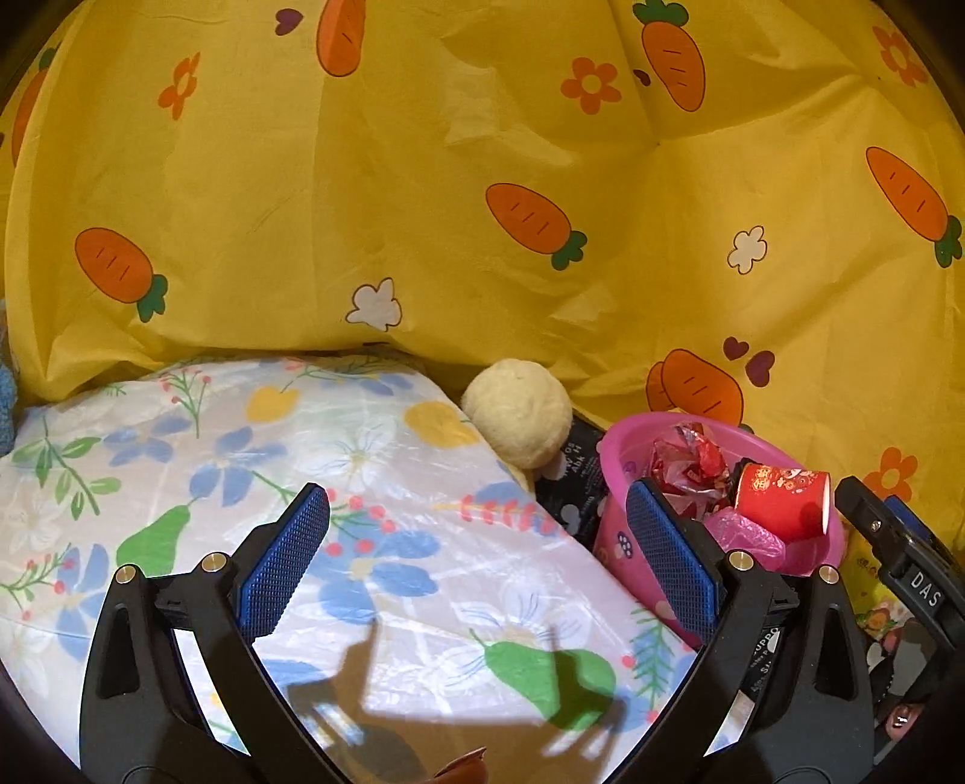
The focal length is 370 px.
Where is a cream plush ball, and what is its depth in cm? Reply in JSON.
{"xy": [520, 409], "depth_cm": 41.7}
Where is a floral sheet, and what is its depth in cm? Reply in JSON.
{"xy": [423, 638], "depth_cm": 17.9}
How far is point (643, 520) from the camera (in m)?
0.10
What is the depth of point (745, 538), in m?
0.17
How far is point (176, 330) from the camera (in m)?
0.33
